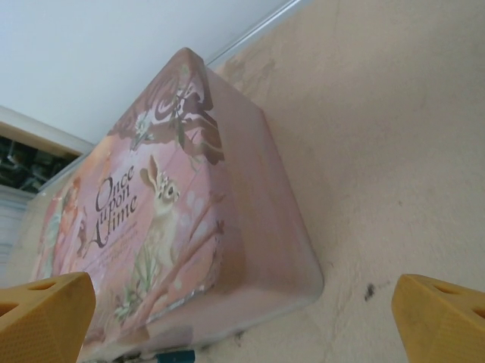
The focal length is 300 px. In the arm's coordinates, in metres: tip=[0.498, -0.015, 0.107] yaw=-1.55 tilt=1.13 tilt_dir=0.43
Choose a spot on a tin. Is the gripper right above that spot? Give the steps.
Tin: at (173, 227)
Where the gripper would land: (360, 310)
Offset right in the picture: about -0.049 m
Offset up in the picture: about 0.033 m
Picture right, in the arm's axes = (cos(yaw), sin(yaw)) = (cos(-1.55), sin(-1.55)) = (0.021, -1.000)
Picture up, in the arm's axes = (-sin(yaw), cos(yaw)) = (1.000, 0.021)
Move = offset right * picture right + offset up * picture up = -0.049 * (0.021, -1.000) + 0.033 * (1.000, 0.021) = (0.032, 0.050) m
New position = tip + move = (0.498, -0.015) + (0.032, 0.050) = (0.530, 0.035) m
Length of the move = sqrt(0.032^2 + 0.050^2) = 0.059 m
Lined up (within 0.02 m)? 0.059 >= 0.02, so no
